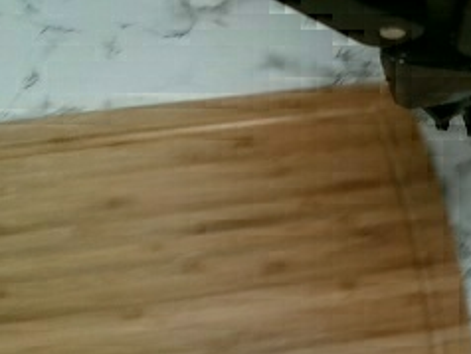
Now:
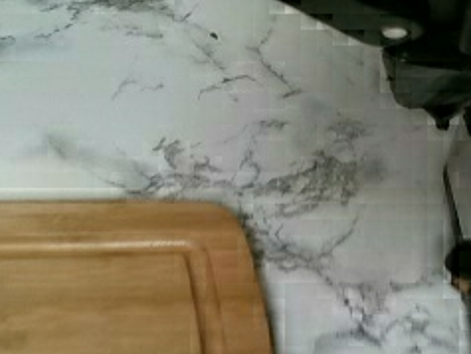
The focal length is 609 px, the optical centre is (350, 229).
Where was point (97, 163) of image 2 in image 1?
[302, 69]
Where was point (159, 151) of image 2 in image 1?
[339, 57]
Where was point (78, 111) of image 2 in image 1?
[284, 38]
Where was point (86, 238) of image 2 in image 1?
[310, 111]
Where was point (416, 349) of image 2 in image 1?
out of view
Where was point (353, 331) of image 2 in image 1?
out of view
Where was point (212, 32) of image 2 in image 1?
out of view
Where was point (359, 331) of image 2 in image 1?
out of view
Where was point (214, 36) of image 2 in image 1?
out of view
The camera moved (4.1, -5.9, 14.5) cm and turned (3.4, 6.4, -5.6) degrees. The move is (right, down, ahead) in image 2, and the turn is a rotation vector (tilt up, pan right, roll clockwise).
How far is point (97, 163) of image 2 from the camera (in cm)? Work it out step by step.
Same point in image 1: (302, 69)
Lens distortion: small
Without the rotation = (302, 69) rotated by (-3.4, -6.4, 5.6) degrees = (248, 98)
Shift in x = 248 − 97 = 151 px
Pixels from centre = 248 − 350 = -102 px
Depth = (focal length × move right − pixels from centre × move ahead) ÷ shift = (609 × 4.1 − (-102) × 14.5) ÷ 151 = (2496.9 − (-1479)) ÷ 151 = 3975.9 ÷ 151 = 26.3 cm
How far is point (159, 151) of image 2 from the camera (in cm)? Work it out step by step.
Same point in image 1: (339, 57)
Lens distortion: small
Without the rotation = (339, 57) rotated by (-3.4, -6.4, 5.6) degrees = (286, 91)
Shift in x = 286 − 159 = 127 px
Pixels from centre = 286 − 350 = -64 px
Depth = (focal length × move right − pixels from centre × move ahead) ÷ shift = (609 × 4.1 − (-64) × 14.5) ÷ 127 = (2496.9 − (-928)) ÷ 127 = 3424.9 ÷ 127 = 27.0 cm
